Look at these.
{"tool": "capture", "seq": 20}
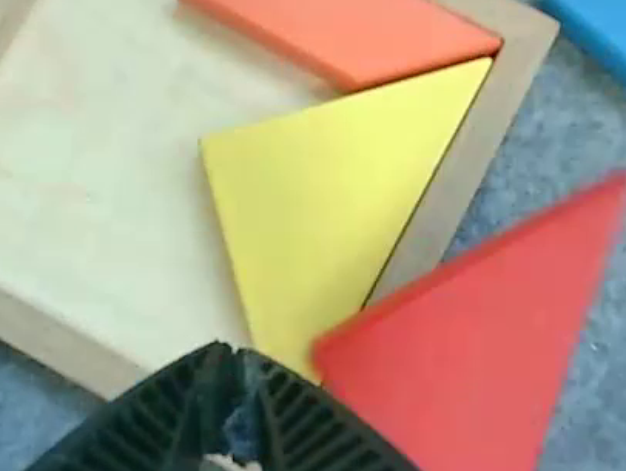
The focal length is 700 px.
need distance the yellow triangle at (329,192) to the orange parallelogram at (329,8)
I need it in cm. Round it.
approximately 5 cm

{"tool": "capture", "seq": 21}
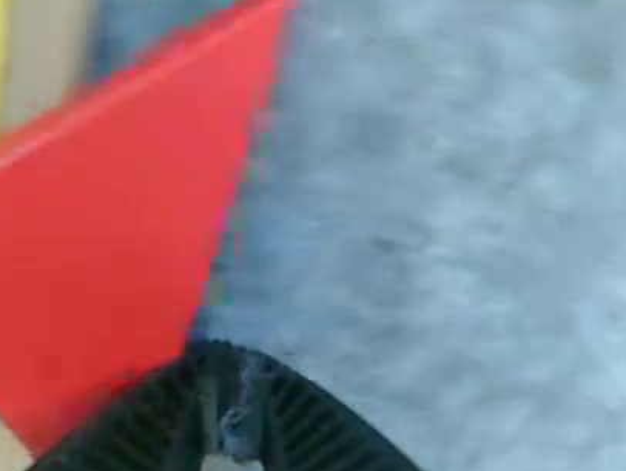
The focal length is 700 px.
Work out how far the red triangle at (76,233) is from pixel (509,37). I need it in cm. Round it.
approximately 8 cm

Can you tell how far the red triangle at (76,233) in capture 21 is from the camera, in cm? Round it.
approximately 12 cm

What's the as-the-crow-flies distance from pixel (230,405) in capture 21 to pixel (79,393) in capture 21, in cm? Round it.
approximately 3 cm

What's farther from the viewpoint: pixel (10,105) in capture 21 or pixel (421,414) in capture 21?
pixel (421,414) in capture 21

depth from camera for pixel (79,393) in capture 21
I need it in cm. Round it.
approximately 13 cm

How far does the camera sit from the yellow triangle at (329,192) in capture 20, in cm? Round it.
approximately 18 cm

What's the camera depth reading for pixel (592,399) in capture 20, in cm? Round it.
approximately 18 cm

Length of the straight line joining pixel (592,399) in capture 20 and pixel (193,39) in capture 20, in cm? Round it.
approximately 14 cm

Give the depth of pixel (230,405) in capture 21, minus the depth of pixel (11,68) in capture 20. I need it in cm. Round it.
-6 cm

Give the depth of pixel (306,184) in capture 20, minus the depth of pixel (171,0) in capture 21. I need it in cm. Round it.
6 cm

